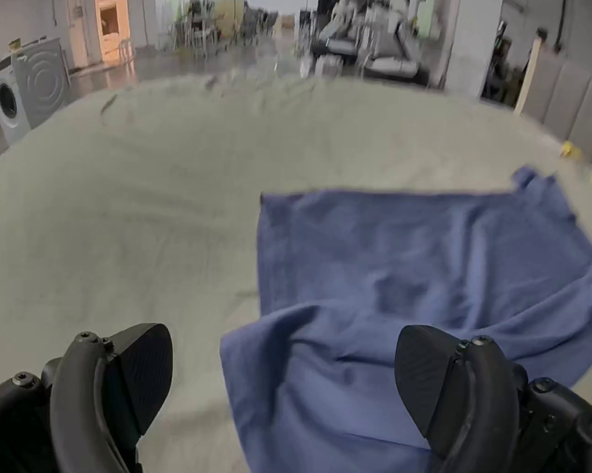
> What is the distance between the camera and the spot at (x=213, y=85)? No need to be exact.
67 cm
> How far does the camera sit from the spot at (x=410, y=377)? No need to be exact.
9 cm
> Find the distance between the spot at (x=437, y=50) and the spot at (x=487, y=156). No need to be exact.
365 cm
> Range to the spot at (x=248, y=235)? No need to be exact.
27 cm
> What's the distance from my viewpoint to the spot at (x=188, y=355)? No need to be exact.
18 cm
